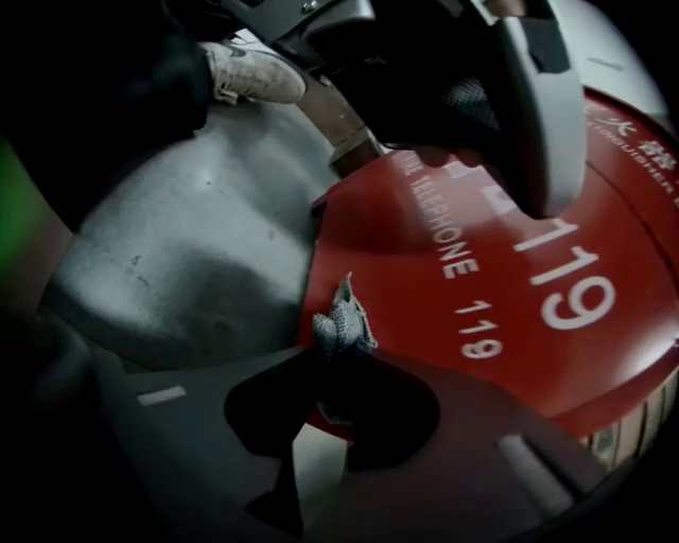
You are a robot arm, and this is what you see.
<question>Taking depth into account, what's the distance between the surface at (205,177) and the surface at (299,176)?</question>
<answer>About 19.1 centimeters</answer>
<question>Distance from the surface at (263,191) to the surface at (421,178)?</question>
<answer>About 21.8 centimeters</answer>
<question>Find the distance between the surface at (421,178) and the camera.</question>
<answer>About 15.0 centimeters</answer>
